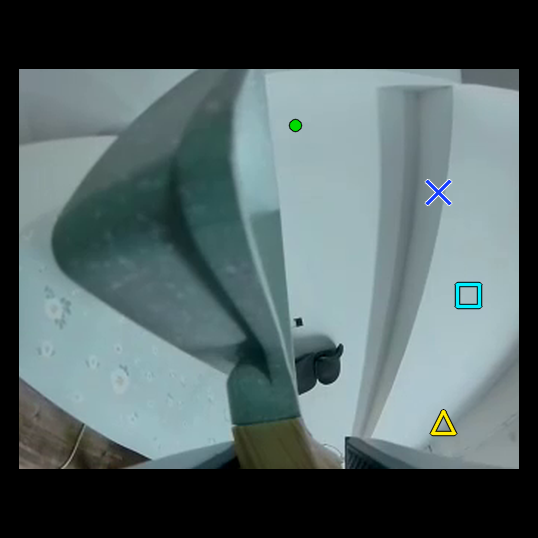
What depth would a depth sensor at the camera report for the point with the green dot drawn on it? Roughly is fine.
643 mm
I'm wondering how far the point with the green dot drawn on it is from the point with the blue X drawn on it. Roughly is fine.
489 mm
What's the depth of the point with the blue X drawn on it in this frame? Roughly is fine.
624 mm
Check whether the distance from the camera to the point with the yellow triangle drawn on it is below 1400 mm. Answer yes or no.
no
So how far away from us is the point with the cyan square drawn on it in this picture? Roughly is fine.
832 mm
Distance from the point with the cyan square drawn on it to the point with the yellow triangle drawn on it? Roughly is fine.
2783 mm
